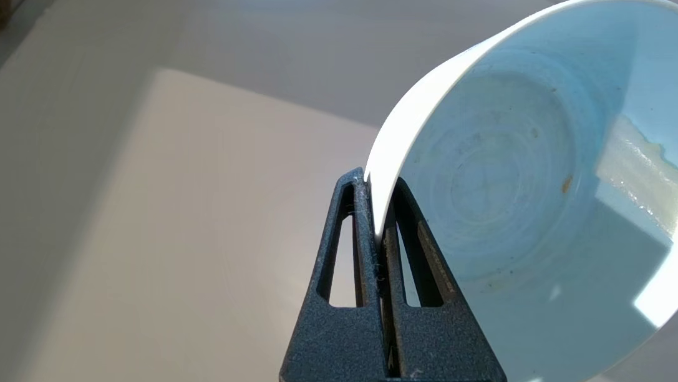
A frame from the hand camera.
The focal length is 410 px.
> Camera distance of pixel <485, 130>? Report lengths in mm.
Maybe 156 millimetres.
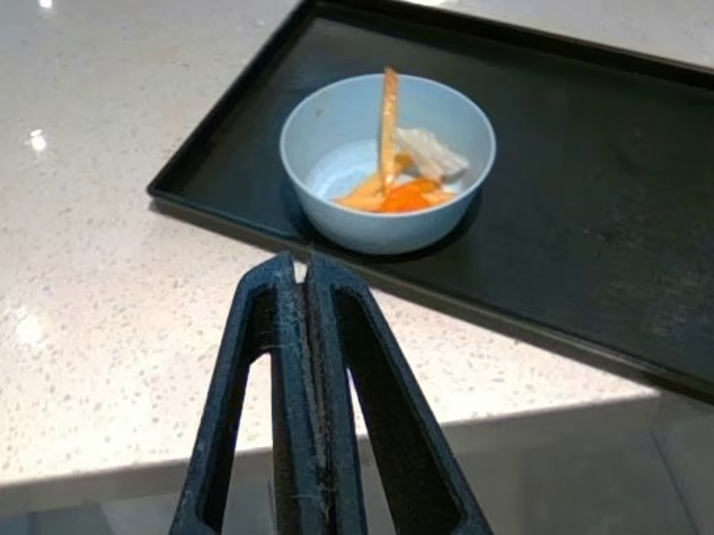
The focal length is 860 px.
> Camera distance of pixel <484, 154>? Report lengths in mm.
Maybe 508 millimetres.
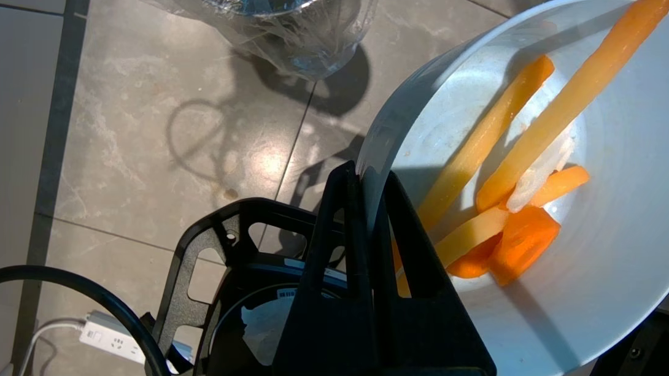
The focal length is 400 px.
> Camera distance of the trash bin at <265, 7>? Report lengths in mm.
Maybe 378 millimetres.
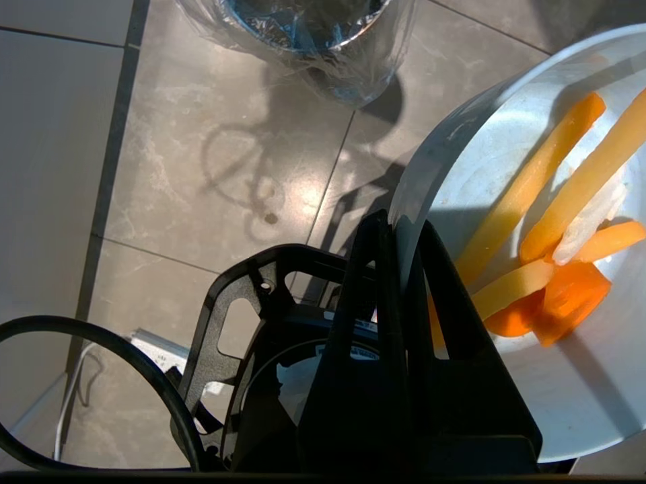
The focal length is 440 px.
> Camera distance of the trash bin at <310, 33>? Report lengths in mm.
Maybe 490 millimetres.
